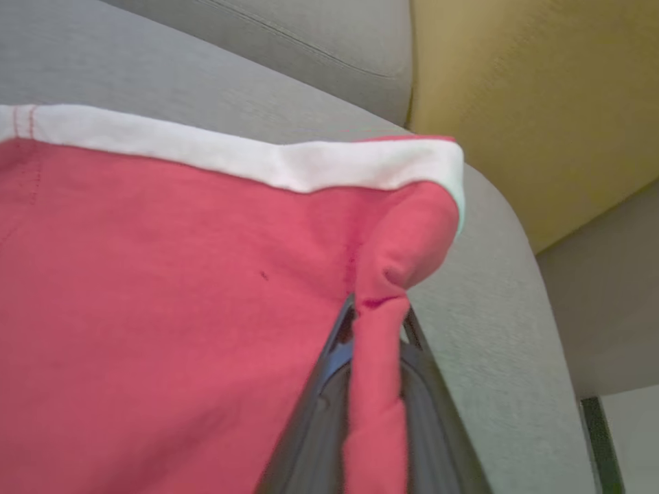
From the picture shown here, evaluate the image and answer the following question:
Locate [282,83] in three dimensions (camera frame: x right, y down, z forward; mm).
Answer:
(-37, -130, 288)

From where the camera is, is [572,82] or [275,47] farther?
[275,47]

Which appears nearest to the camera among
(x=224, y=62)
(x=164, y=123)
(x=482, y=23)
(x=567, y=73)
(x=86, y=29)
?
(x=164, y=123)

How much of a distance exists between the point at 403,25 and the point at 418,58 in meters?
0.07

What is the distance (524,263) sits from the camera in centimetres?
28.6

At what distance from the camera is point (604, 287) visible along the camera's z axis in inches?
17.41

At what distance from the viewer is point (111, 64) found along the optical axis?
22.0cm

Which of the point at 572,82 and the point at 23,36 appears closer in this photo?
the point at 23,36

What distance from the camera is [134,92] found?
212 mm

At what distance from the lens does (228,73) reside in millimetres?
264

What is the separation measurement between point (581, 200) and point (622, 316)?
17.3cm

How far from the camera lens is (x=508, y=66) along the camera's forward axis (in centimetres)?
33.2

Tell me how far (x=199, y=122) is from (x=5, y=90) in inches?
3.44

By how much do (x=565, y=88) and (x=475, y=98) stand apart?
0.09 metres

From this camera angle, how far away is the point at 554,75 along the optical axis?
1.029 feet

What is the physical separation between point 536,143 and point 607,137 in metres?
0.07

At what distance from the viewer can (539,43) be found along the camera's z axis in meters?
0.31

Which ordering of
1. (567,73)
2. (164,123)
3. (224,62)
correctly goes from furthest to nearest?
1. (567,73)
2. (224,62)
3. (164,123)

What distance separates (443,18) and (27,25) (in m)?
0.42

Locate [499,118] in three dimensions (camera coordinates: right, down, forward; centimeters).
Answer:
(18.6, -14.2, 36.1)

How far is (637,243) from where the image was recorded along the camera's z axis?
0.41 metres

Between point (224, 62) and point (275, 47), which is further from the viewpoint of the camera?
point (275, 47)

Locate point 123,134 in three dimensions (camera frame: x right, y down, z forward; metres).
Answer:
(-0.103, -0.056, 0.187)
